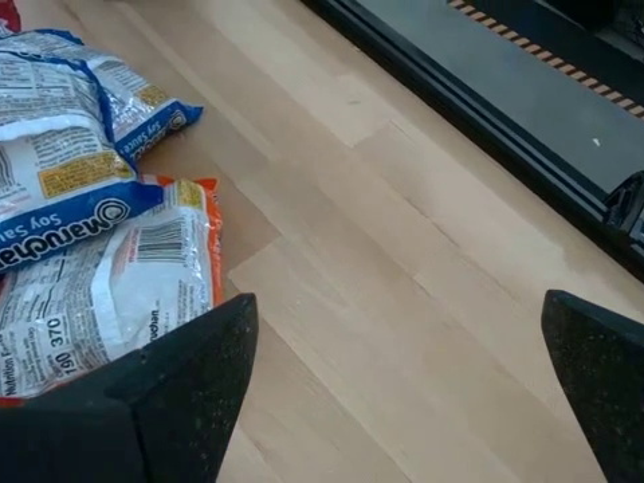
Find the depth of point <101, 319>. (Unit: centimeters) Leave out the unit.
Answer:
20.0
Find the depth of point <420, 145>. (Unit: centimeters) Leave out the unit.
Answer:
35.9
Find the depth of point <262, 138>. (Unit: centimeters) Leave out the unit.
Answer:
33.6
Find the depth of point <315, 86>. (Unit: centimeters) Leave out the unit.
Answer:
37.6
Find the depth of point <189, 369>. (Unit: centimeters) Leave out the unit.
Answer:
7.3
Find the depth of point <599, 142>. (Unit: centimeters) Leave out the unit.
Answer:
173.6
